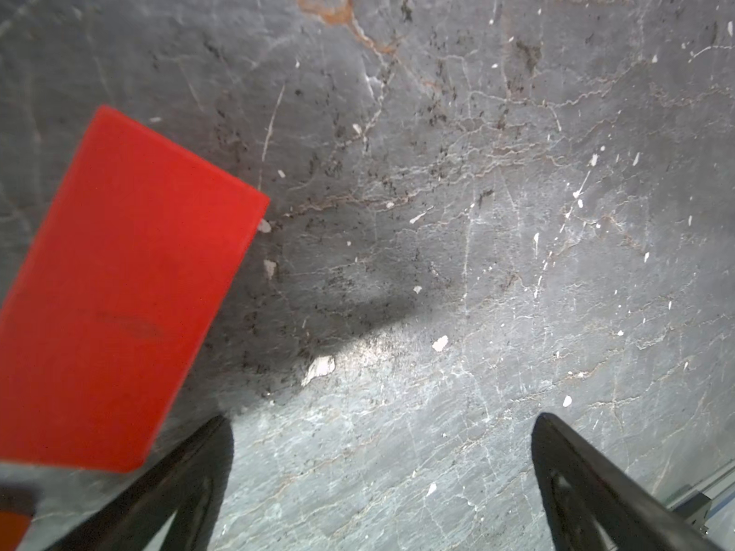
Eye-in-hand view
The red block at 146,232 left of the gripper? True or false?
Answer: True
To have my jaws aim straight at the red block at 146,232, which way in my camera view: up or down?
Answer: Shift up, then it points at the red block at 146,232.
